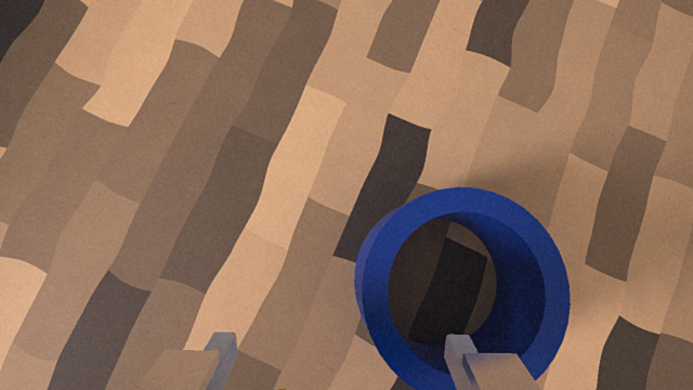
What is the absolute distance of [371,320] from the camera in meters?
0.16

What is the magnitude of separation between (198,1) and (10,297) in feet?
0.69

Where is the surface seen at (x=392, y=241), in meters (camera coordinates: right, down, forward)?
(0.022, 0.022, 0.163)

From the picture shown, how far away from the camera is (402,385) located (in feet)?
0.66

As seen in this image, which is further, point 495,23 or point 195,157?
point 495,23

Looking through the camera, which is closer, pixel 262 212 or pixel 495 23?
pixel 262 212

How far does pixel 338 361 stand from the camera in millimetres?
200

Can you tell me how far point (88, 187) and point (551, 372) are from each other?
11.80 inches

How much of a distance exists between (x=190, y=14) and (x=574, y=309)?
0.31 m

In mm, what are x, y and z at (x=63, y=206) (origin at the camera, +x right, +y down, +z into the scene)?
(-168, 7, 203)

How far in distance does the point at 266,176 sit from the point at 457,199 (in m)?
0.11

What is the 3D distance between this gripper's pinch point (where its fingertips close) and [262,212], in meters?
0.09

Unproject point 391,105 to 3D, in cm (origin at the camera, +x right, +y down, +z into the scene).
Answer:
(2.9, -5.8, 22.3)

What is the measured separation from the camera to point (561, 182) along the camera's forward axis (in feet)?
0.73

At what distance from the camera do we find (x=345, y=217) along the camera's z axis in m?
0.21

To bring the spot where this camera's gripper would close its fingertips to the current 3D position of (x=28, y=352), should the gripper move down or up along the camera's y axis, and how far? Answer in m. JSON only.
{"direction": "down", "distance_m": 0.023}

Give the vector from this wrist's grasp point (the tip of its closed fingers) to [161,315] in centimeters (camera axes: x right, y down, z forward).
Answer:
(-10.5, 0.4, 4.8)

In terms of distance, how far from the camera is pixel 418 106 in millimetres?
224

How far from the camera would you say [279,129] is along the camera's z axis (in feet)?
0.71

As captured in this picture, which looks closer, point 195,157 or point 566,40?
point 195,157

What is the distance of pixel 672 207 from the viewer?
0.734ft

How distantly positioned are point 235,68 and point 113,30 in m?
0.08

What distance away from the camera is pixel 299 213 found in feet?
0.69

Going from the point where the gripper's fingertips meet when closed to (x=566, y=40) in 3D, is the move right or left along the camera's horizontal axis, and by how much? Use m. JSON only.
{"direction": "right", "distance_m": 0.154}

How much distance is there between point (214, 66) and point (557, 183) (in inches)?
9.19
